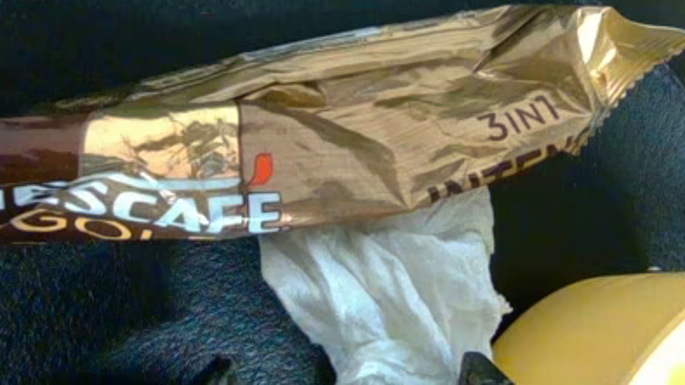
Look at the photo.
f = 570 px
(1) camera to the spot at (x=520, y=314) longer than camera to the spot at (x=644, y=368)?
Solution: Yes
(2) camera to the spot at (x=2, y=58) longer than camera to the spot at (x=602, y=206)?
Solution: No
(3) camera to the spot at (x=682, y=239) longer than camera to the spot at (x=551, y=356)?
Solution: Yes
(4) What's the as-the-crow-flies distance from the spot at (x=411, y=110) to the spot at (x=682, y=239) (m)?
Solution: About 0.118 m
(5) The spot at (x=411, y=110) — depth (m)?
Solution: About 0.112 m
